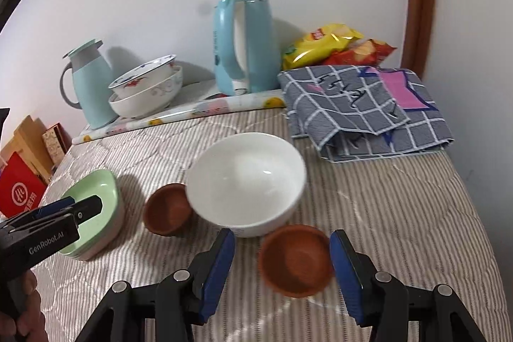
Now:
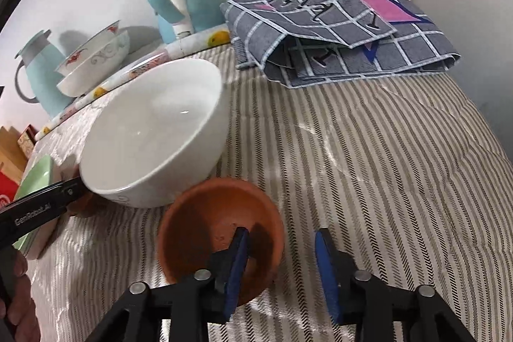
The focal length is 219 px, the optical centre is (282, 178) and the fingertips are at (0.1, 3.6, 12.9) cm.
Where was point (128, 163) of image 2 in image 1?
[218, 201]
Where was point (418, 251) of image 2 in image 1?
[406, 275]
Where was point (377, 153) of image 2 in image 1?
[385, 213]
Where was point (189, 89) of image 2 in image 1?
[269, 156]
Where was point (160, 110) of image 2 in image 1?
[243, 165]
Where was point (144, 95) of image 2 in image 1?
[231, 151]
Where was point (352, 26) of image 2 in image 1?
[378, 114]
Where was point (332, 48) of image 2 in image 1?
[362, 132]
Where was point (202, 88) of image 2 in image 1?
[281, 158]
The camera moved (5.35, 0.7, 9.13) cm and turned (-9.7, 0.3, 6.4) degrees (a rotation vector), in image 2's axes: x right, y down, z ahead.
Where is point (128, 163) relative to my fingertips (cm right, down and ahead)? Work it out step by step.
Same point in image 1: (218, 201)
Lens distortion: too large to triangulate
Depth by eye ~ 14.8 cm
Right of the camera ~ -12.7 cm
Down from the camera ~ -1.2 cm
From the fingertips = (right, down, depth) - fingertips = (-12.7, -1.2, 14.8) - (0.1, 3.6, 12.9) = (-12.8, -4.8, 1.9) cm
Is that point where the fingertips would close? no
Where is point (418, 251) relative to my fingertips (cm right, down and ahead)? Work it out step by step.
Same point in image 1: (406, 275)
Lens distortion: too large to triangulate
Depth by eye ~ 11.3 cm
Right of the camera ~ 8.5 cm
Down from the camera ~ 4.6 cm
From the fingertips = (right, down, depth) - fingertips = (8.5, 4.6, 11.3) - (0.1, 3.6, 12.9) = (8.4, 1.0, -1.6) cm
Is that point where the fingertips would close? no
